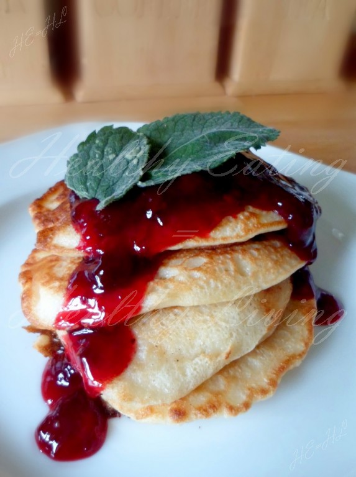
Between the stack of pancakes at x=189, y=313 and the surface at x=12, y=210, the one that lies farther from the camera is the surface at x=12, y=210.
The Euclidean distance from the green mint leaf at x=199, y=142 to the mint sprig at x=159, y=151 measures 14 mm.
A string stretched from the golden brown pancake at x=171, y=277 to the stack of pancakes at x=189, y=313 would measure 14 mm.
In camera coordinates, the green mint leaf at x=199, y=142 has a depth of 246 mm.
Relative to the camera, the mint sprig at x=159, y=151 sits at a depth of 245 mm.
